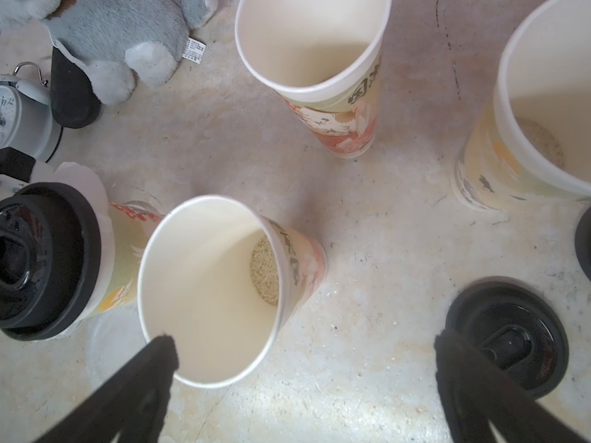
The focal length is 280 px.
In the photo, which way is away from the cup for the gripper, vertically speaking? down
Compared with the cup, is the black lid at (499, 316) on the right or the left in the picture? right
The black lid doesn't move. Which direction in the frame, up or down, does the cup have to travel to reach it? down
